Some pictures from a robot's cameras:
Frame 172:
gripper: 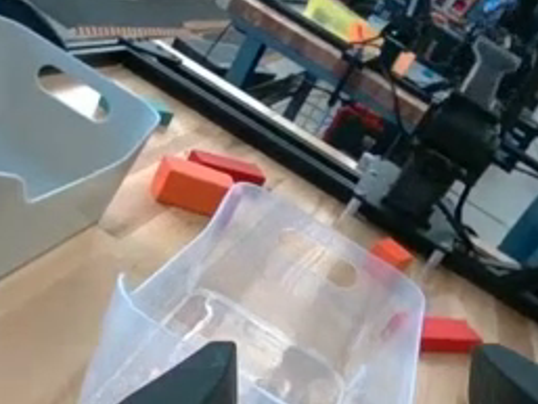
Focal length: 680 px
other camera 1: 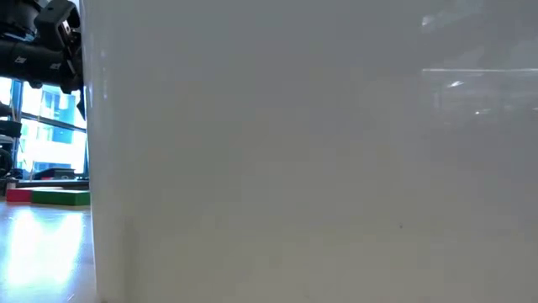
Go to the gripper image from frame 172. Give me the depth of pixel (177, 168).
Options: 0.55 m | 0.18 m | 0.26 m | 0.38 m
0.55 m
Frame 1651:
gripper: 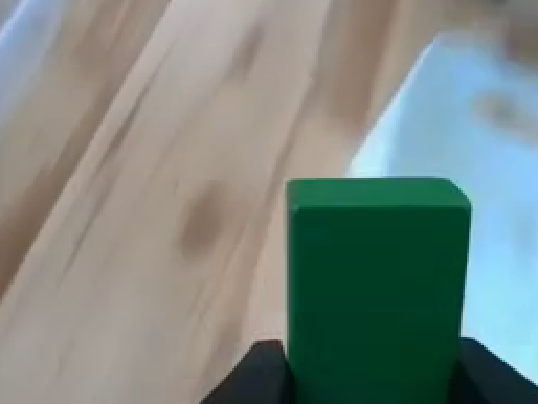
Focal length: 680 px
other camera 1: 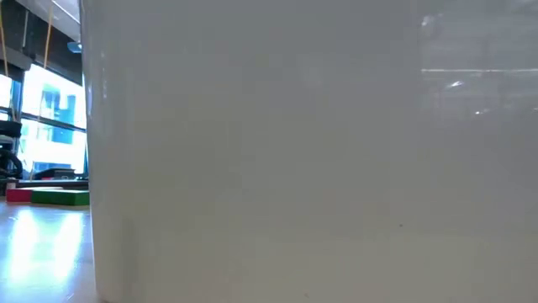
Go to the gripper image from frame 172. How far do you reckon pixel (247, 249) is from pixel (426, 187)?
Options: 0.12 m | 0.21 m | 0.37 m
0.37 m
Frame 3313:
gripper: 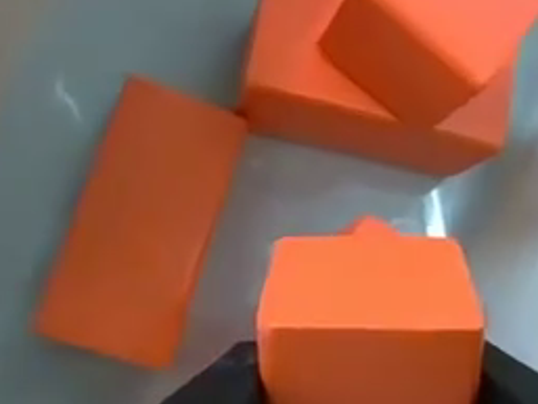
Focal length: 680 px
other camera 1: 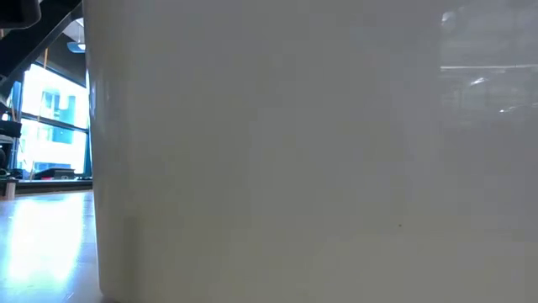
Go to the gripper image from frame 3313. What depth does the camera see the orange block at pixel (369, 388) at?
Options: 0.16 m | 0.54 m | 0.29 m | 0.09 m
0.09 m
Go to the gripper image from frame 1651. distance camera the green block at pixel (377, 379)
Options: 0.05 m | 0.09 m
0.09 m
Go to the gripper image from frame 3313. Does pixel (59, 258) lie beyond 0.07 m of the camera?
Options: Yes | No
Yes
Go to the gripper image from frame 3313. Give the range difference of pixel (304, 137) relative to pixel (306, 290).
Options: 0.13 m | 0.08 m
0.08 m
